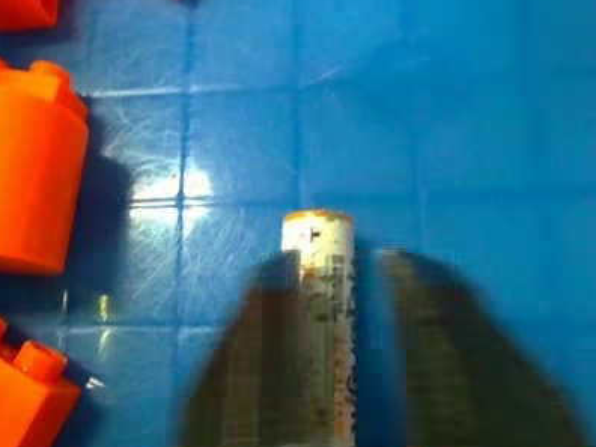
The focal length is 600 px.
(1) Between the spot at (118, 196) and the battery located at (325, 339), what's closest to the camera?
Solution: battery located at (325, 339)
(2) Depth of the spot at (500, 243) from the viewer, in metres? Digits only.
Solution: 0.123
(3) Is the spot at (492, 30) more remote from the camera than the spot at (336, 309)?
Solution: Yep.
(4) Which one's nearer, the spot at (60, 346) or the spot at (225, 0)?
Solution: spot at (60, 346)
(5) From this vantage point, how far off is the spot at (515, 66), in metres? Digits only.
Solution: 0.133
(6) How far is the battery located at (325, 339) from the spot at (492, 30), in metres? Digits only.
Solution: 0.081
